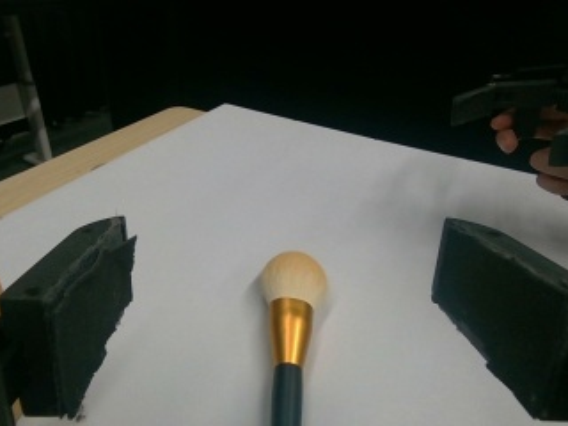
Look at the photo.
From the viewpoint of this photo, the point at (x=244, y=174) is 44.4cm away.
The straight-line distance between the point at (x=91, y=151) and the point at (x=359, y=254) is 37.6cm.
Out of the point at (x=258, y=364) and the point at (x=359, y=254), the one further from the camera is the point at (x=359, y=254).
